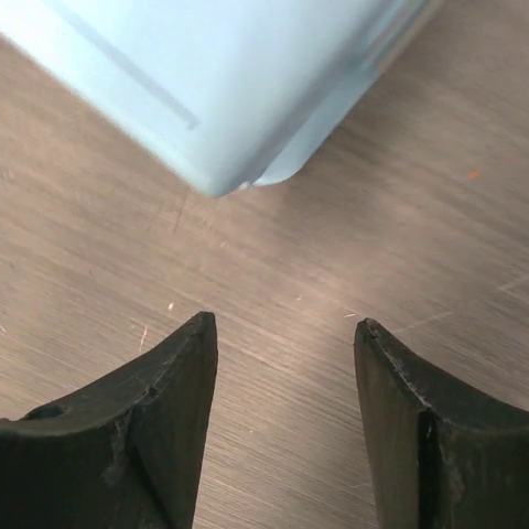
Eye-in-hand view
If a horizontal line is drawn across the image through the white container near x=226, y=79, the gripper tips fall below it.
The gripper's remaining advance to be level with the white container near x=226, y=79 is 2.7 cm.
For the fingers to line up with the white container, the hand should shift 1.3 cm left.
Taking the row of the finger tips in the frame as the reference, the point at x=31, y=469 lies below it.
